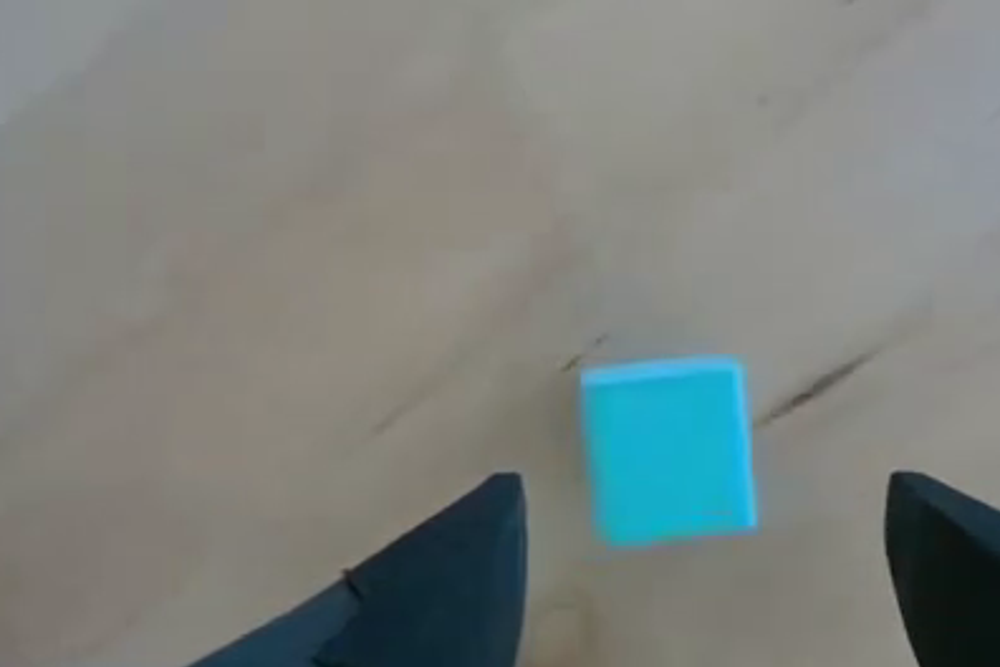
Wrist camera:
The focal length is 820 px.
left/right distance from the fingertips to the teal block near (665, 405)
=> Left: 0.2cm.
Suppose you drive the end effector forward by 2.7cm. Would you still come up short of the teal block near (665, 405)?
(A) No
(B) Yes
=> B
